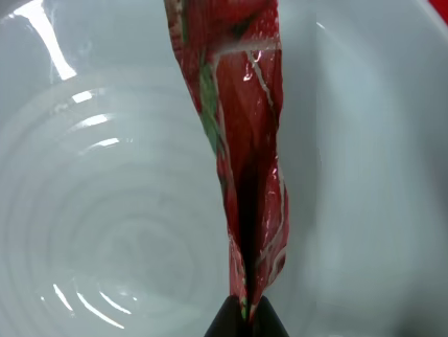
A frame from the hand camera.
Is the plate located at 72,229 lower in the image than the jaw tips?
no
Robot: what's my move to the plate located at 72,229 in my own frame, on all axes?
left: 52 mm, up: 17 mm, forward: 15 mm
